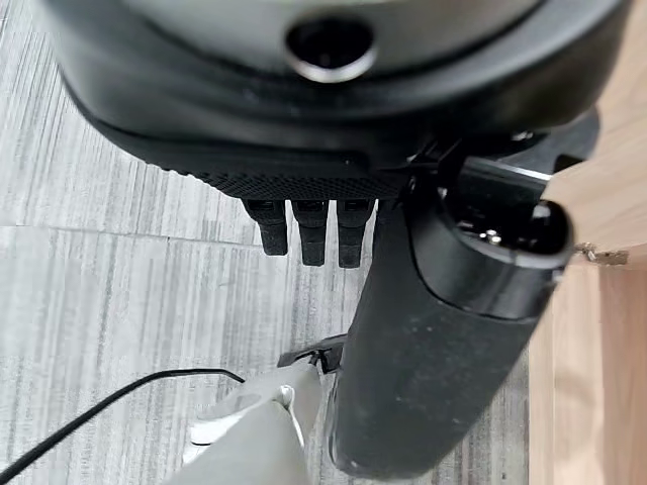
> Which of these two is further from the camera: the spot at (618, 161), the spot at (82, 266)? Tell me briefly.
The spot at (82, 266) is the more distant one.
> Depth of the spot at (10, 432) from the viewer? (Unit: millimetres) Tell me briefly.
I'd say 472mm.
> The spot at (98, 176): less than 1200mm from camera? True or false?
True.
> I want to know how far the spot at (618, 161) is from the spot at (10, 432). (Unit: millimetres) Tell me briefly.
Looks like 873mm.
> camera to the spot at (81, 309) distance pls
(Unit: millimetres) Tell me briefly.
The depth is 508mm.
> What is the depth value of the spot at (582, 364)? (Unit: millimetres) Tell me briefly.
Close to 510mm.
